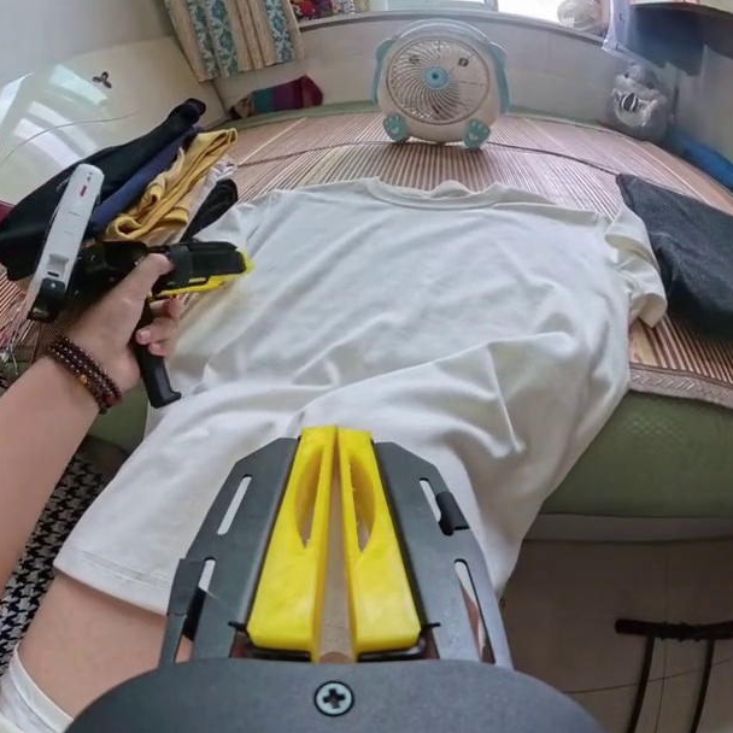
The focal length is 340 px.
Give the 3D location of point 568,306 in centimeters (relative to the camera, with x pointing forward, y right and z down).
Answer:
(30.1, 19.6, -6.6)

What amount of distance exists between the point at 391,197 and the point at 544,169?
35.5 centimetres

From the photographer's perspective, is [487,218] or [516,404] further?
[487,218]

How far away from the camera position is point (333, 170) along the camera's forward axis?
1.992 feet

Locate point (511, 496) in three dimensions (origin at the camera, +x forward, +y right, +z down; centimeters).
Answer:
(22.6, 11.0, 9.2)

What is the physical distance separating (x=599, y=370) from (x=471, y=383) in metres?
0.11

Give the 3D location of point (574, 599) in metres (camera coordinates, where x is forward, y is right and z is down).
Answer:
(0.497, 0.437, 0.441)

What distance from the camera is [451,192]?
0.46 metres

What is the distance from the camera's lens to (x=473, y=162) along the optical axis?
23.82 inches

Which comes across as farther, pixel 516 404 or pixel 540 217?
pixel 540 217

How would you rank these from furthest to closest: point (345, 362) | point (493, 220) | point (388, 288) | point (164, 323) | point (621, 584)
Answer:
1. point (621, 584)
2. point (493, 220)
3. point (388, 288)
4. point (345, 362)
5. point (164, 323)

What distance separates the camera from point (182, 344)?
1.050 feet

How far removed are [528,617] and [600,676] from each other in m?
0.22

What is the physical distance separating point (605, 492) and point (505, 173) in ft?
1.83

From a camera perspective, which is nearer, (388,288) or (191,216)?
(388,288)

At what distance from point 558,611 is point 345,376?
648 mm

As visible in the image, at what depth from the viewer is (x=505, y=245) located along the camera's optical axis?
1.252 ft

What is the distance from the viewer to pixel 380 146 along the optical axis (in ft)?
2.33

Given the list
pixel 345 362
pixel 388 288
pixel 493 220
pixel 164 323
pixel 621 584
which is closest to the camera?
pixel 164 323

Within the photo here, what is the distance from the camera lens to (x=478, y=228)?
1.349ft

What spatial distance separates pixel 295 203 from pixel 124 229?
10.07 inches

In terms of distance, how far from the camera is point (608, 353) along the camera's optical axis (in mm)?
248

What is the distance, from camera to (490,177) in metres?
0.54
